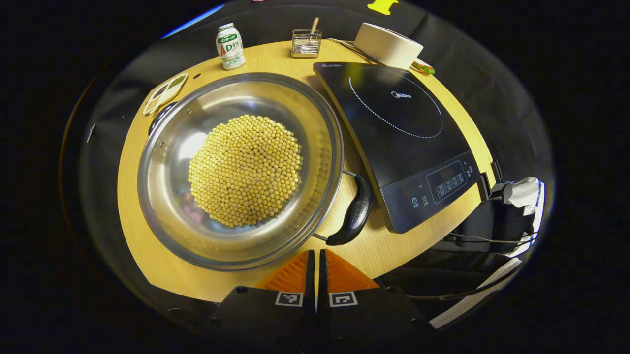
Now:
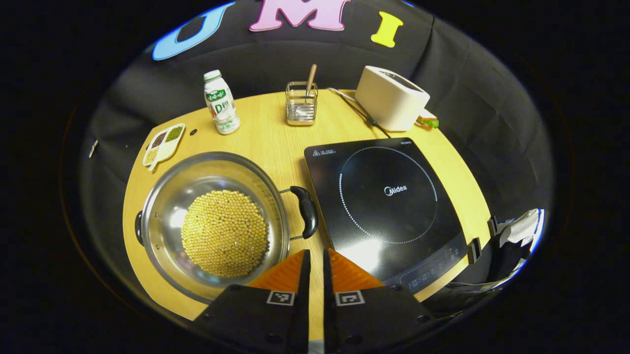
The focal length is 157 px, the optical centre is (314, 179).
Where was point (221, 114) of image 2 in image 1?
[230, 51]
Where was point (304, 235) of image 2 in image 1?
[323, 111]
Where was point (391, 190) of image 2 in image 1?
[397, 94]
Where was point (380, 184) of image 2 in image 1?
[387, 90]
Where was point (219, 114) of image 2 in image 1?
[228, 52]
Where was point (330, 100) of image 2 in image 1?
[331, 45]
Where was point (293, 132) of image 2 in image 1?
[299, 62]
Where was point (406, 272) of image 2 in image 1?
[430, 170]
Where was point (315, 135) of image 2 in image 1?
hidden
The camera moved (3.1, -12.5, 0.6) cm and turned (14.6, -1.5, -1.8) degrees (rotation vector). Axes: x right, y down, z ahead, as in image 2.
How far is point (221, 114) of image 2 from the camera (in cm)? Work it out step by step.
In image 1: (230, 51)
Lens distortion: too large to triangulate
Depth ≈ 29.1 cm
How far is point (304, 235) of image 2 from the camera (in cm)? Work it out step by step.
In image 1: (323, 111)
Lens distortion: too large to triangulate
Depth ≈ 18.5 cm
